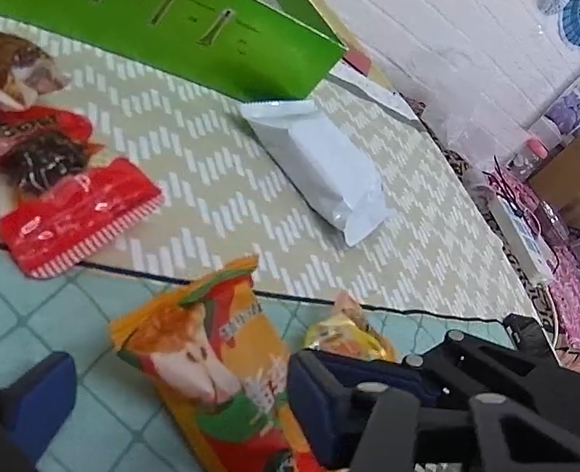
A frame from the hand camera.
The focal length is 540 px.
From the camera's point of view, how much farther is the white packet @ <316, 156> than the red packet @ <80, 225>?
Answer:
The white packet @ <316, 156> sits 140 mm further back.
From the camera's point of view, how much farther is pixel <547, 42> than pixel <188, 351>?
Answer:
Pixel <547, 42> sits 1054 mm further back.
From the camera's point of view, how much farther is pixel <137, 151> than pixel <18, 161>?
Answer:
Pixel <137, 151> sits 72 mm further back.
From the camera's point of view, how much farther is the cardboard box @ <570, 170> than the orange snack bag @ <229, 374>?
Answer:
The cardboard box @ <570, 170> sits 1344 mm further back.
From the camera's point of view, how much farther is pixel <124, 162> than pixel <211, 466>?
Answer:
Pixel <124, 162> sits 44 mm further back.
